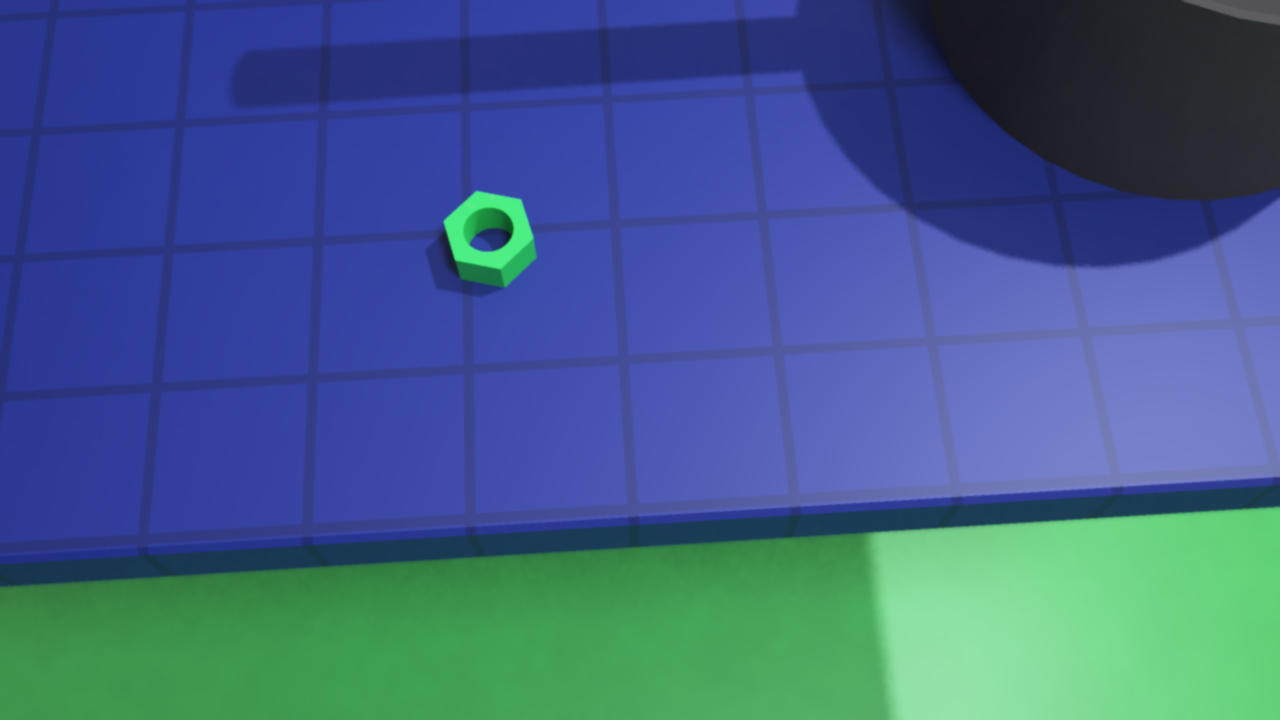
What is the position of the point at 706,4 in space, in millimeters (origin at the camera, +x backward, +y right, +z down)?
(-472, 24, -128)

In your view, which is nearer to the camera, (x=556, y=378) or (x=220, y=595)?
(x=556, y=378)

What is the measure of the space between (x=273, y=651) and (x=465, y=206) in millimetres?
761

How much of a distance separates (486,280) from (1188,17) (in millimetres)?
221

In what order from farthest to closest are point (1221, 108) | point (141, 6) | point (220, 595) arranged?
point (220, 595)
point (141, 6)
point (1221, 108)

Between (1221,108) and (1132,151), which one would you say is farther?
(1132,151)

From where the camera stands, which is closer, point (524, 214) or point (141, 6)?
point (524, 214)

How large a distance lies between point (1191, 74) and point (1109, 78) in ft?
0.081

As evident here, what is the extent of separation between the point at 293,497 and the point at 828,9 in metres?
0.251

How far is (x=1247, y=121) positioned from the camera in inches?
15.50

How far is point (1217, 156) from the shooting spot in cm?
41.3

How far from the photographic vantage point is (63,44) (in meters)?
0.467

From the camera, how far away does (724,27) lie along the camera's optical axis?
1.536 ft

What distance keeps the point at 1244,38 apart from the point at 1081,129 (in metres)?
0.069

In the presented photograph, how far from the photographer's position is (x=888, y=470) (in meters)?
0.403

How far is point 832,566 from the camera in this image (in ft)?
3.638

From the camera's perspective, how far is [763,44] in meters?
0.465

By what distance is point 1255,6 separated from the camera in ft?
1.526

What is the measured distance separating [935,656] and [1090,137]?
734 mm

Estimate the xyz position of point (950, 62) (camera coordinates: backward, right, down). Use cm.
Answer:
(-46.0, 10.9, -10.4)

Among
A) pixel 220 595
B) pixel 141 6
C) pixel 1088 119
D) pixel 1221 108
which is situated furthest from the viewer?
pixel 220 595

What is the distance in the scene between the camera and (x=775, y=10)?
0.471 m

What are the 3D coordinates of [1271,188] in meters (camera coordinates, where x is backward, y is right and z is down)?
(-0.439, 0.211, -0.057)
